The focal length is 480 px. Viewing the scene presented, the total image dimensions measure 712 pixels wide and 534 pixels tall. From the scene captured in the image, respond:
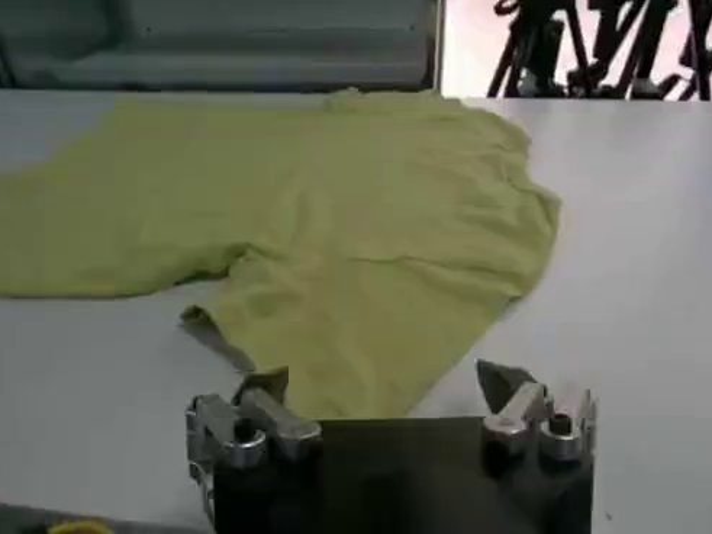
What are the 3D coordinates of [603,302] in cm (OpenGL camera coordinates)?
(15.3, -2.2, -28.9)

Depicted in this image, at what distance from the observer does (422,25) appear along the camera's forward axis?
1311mm

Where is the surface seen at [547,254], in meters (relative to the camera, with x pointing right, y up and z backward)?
(0.135, 0.009, -0.332)

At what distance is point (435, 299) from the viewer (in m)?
0.299

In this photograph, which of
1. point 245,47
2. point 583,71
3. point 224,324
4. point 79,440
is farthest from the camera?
point 245,47

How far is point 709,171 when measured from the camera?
430mm

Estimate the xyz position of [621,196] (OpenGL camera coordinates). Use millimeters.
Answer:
(225, 60, -398)

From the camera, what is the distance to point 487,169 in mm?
453

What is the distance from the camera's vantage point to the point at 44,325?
300mm

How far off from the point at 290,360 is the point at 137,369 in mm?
84

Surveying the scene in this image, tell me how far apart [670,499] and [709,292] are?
162 mm

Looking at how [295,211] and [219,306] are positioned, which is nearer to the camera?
[219,306]

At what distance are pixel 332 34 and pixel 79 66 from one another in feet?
2.119

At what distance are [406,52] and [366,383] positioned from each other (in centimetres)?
106.1

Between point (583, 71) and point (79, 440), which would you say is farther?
point (583, 71)

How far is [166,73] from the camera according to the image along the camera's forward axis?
1140 millimetres

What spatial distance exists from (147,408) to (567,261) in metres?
0.274

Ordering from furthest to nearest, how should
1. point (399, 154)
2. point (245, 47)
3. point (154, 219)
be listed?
1. point (245, 47)
2. point (399, 154)
3. point (154, 219)

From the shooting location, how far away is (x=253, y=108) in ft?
2.092

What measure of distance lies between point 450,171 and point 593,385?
0.262 m

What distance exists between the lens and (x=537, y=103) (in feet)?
2.003

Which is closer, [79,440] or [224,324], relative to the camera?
[79,440]

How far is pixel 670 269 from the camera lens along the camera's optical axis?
31.3 cm
